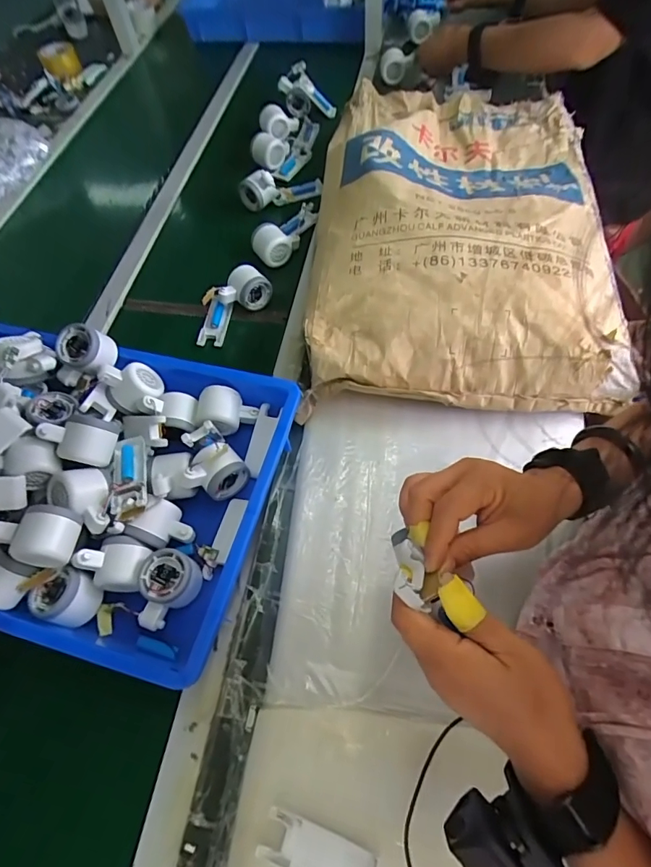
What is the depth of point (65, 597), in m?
0.477
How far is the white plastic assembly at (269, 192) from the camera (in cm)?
87.8
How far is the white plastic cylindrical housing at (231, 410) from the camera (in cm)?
60.3
